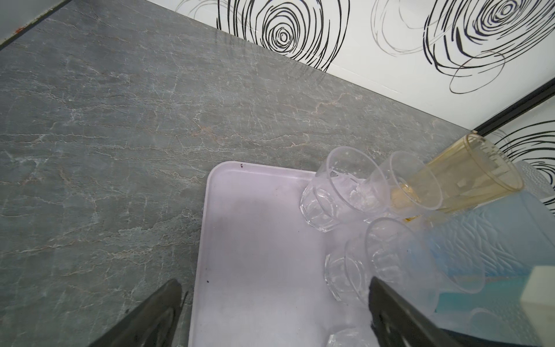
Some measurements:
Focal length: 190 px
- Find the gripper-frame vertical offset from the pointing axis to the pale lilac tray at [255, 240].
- 8.5 centimeters down
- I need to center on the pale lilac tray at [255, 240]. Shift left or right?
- Left
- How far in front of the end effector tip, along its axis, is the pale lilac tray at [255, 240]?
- 12.0 centimeters
